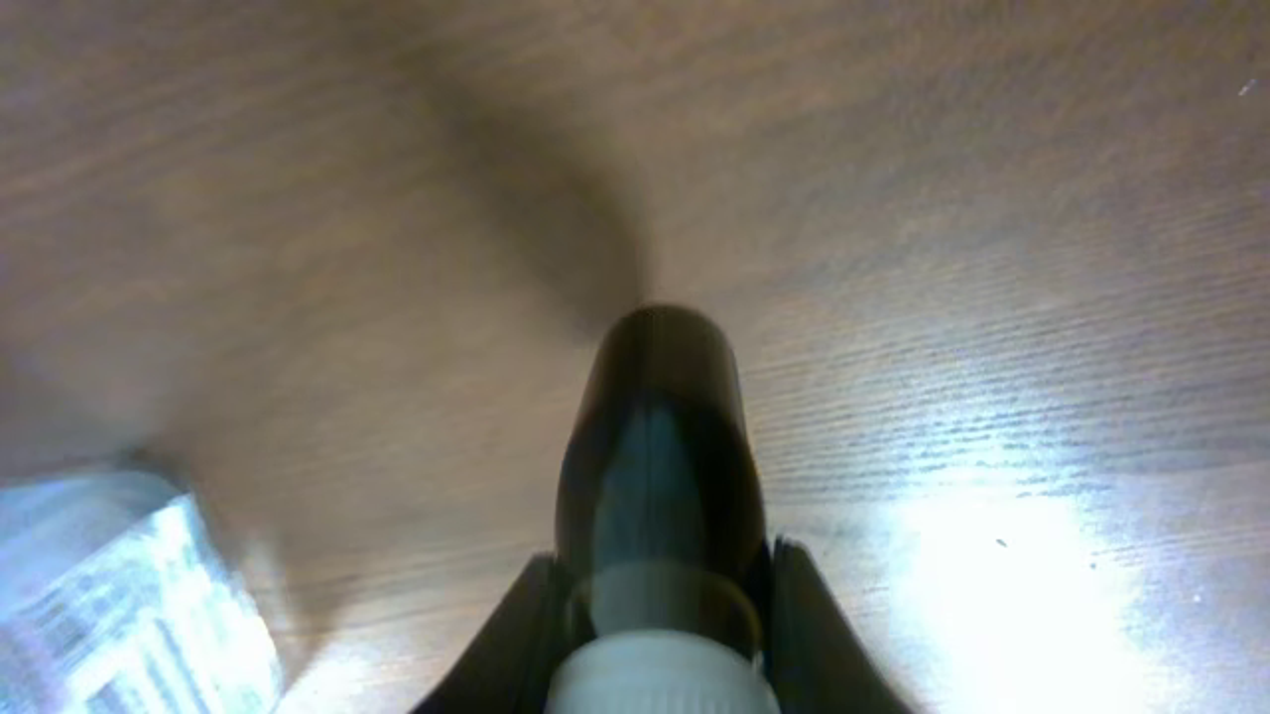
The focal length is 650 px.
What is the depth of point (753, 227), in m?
0.183
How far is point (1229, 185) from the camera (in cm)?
16.9
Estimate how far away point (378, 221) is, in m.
0.193
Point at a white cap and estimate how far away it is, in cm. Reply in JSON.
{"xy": [649, 671], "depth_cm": 6.6}
